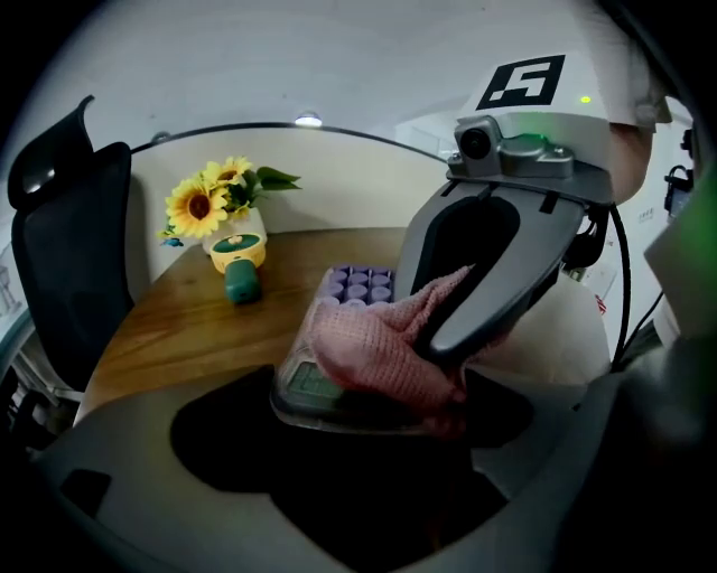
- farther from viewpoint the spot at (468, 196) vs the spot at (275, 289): spot at (275, 289)
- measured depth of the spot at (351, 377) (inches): 3
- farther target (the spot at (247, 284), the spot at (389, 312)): spot at (247, 284)
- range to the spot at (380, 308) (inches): 4
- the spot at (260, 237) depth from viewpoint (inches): 9
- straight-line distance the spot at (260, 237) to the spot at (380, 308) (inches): 9
